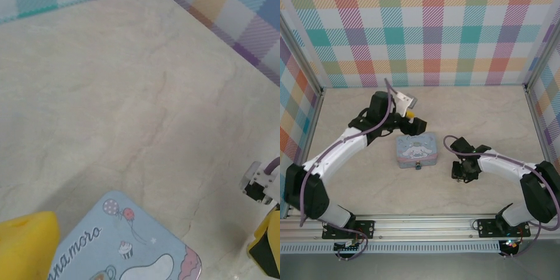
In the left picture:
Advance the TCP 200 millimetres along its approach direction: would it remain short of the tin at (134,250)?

no

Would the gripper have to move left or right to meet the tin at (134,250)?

left

